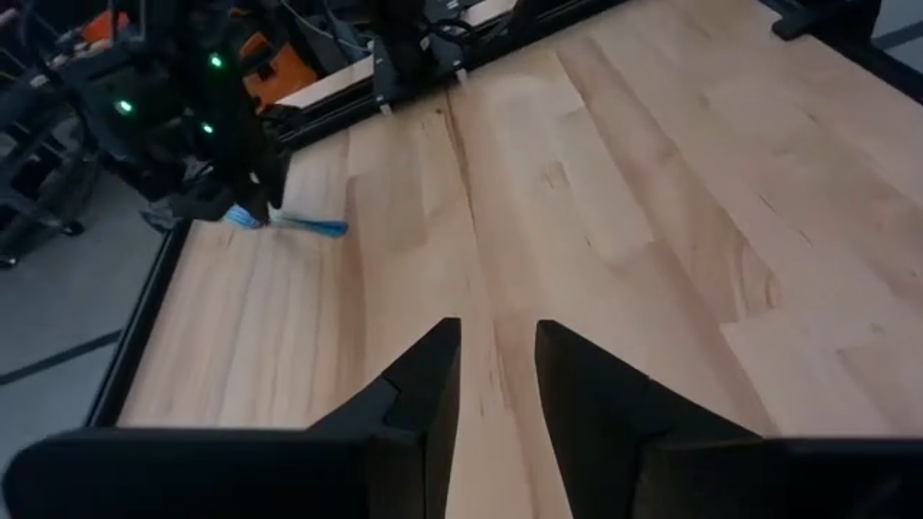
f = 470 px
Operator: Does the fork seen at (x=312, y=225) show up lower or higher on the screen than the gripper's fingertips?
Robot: Higher.
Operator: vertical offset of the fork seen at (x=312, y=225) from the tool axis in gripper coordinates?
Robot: Down: 3.2 inches.
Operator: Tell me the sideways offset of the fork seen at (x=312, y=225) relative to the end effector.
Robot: Left: 7.1 inches.
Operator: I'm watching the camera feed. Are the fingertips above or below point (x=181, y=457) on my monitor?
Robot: Above.
